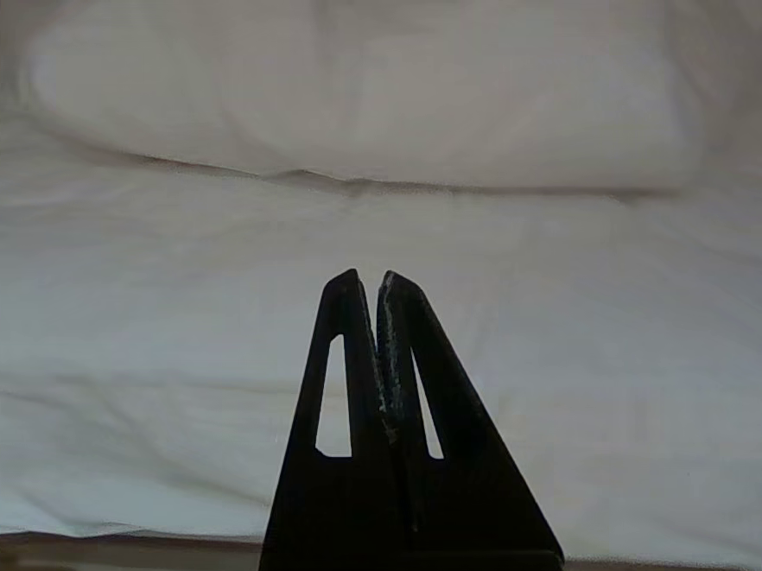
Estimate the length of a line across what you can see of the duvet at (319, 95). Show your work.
Actual size ≈ 77.2 cm
Opposite edges: (21, 95), (739, 95)
Size in pixels = 739 - 21 = 718 px
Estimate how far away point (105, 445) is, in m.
0.51
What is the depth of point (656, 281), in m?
0.50
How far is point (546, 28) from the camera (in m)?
0.47
